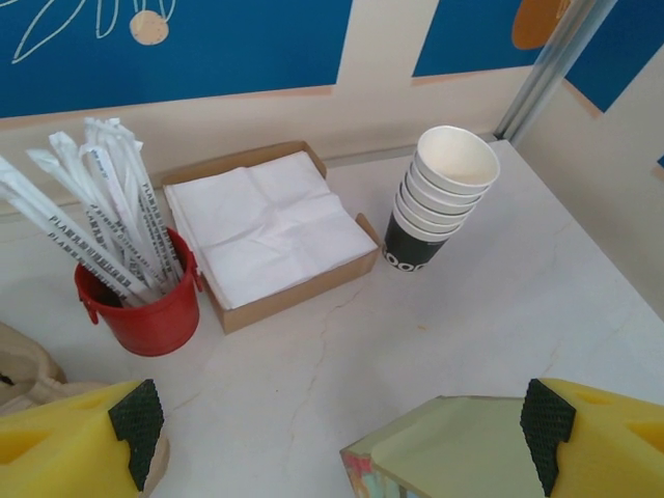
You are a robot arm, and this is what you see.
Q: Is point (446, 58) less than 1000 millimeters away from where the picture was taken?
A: Yes
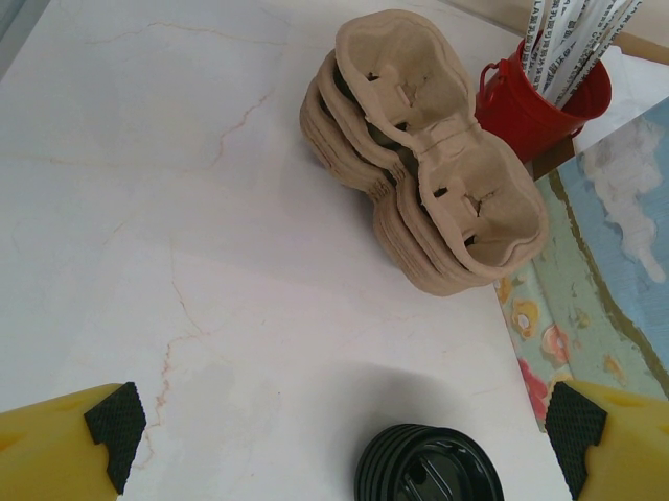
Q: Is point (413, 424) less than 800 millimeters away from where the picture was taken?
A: Yes
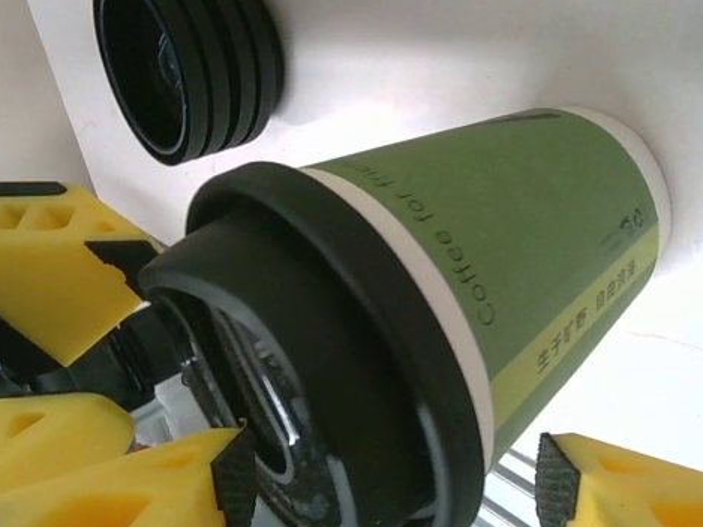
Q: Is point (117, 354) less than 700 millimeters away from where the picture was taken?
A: Yes
